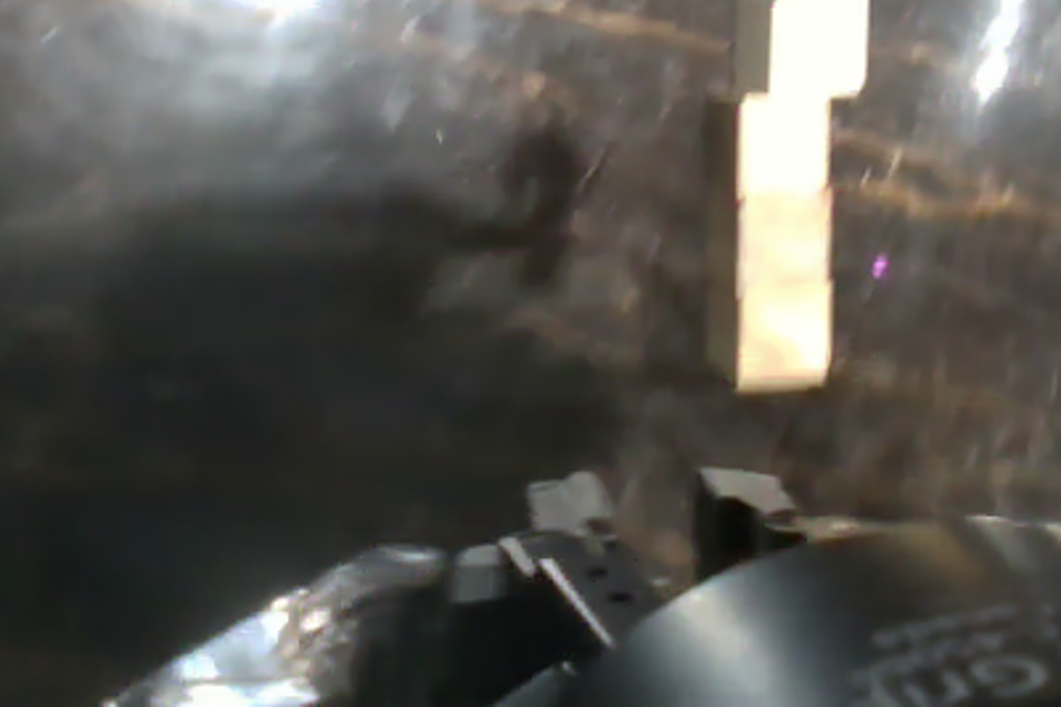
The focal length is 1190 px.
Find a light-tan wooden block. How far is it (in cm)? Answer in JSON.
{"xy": [771, 321], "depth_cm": 38.2}
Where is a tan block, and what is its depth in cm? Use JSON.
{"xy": [771, 229], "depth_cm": 37.7}
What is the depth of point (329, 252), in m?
0.384
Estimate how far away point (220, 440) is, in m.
0.388
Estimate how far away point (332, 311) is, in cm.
38.7
